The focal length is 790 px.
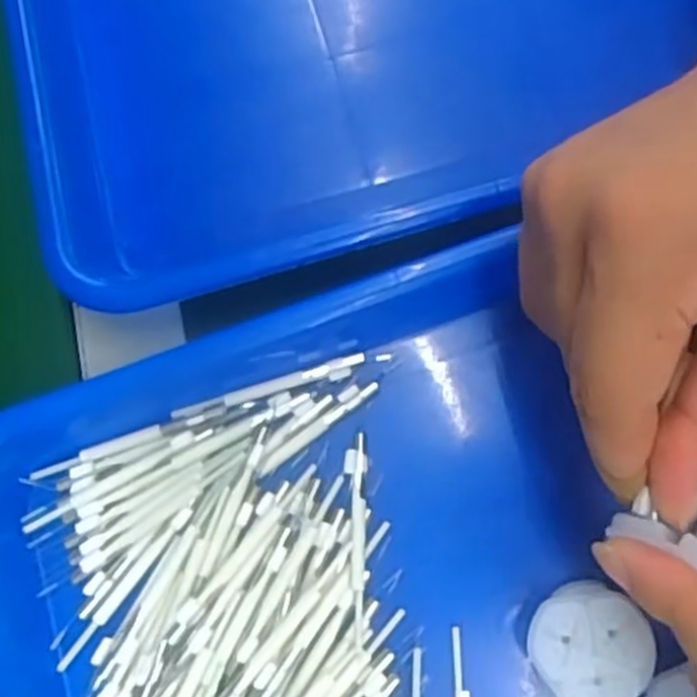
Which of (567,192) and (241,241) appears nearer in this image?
(567,192)

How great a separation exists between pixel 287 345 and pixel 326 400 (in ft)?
0.082

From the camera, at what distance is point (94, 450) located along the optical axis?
11.37 inches

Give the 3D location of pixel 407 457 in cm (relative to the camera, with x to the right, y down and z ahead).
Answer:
(2.2, 3.8, 28.7)

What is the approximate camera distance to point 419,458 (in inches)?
11.30

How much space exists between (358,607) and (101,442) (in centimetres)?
10.7

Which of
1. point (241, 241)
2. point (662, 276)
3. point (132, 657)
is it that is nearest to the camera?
point (662, 276)

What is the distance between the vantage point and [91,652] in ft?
0.901

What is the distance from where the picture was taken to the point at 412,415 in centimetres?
29.1

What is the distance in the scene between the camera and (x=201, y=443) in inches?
11.21

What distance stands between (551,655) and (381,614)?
0.056m

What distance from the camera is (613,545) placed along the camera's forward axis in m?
0.204

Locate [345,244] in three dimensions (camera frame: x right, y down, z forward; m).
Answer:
(0.000, -0.039, 0.286)

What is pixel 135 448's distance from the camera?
28.8cm

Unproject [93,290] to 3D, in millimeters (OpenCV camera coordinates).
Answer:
(-89, -22, 284)

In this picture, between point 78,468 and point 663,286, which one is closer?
point 663,286

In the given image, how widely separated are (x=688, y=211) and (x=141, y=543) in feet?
0.676

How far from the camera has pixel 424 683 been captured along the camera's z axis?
0.863 feet

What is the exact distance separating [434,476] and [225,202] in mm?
140

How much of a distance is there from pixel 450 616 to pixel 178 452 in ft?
0.355

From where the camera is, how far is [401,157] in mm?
317

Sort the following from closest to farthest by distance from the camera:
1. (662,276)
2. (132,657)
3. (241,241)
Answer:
(662,276) → (132,657) → (241,241)
